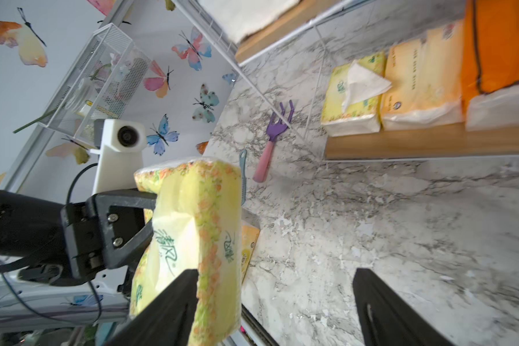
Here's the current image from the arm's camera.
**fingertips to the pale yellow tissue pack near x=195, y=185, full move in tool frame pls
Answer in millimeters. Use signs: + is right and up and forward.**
[-49, 26, 43]

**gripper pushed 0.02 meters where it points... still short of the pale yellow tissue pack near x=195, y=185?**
yes

